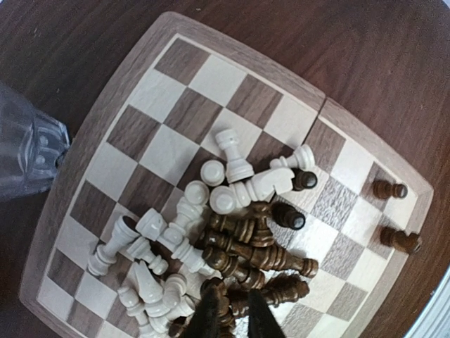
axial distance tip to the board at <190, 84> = 10 centimetres
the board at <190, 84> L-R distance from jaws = left 3 centimetres
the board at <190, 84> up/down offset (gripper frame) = up 8 centimetres
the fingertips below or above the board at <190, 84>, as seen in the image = below
